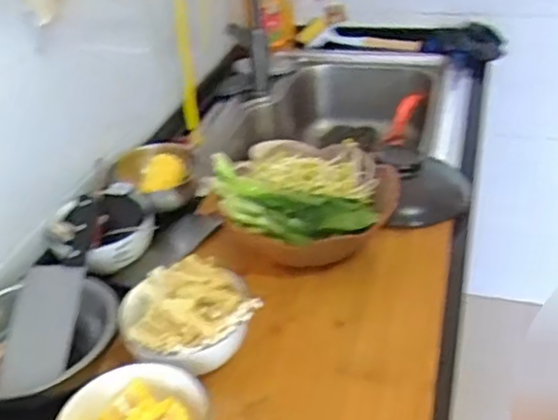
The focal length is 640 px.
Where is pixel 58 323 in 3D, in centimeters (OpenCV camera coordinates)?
(-27.2, 14.1, 77.4)

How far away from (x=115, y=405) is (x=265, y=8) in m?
0.946

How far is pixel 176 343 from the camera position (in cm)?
64.9

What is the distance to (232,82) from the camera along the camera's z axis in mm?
1331

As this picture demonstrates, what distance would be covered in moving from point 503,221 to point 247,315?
1229 millimetres

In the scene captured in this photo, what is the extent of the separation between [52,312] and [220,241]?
0.232 m

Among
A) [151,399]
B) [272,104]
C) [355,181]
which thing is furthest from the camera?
[272,104]

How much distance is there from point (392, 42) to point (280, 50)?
0.811 ft

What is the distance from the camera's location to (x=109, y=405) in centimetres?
61.2

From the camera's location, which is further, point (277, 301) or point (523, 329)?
point (523, 329)

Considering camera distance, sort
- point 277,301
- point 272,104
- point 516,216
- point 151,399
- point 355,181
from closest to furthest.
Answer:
point 151,399, point 277,301, point 355,181, point 272,104, point 516,216

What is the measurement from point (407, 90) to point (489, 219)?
502 millimetres

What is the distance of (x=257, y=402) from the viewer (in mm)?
677

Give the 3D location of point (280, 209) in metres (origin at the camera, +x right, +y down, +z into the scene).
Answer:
(0.001, 0.001, 0.832)

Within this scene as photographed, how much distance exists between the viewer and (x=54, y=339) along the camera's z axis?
0.763 m

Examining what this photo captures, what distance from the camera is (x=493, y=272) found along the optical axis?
1.798 m

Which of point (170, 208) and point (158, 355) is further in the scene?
point (170, 208)

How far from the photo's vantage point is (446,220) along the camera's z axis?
36.33 inches

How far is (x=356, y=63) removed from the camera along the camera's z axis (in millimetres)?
1430

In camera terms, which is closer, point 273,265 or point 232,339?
point 232,339

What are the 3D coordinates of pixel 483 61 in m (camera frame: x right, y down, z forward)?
(0.434, -0.310, 1.396)

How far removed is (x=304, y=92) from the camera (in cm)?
144.6

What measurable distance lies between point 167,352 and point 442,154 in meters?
1.030
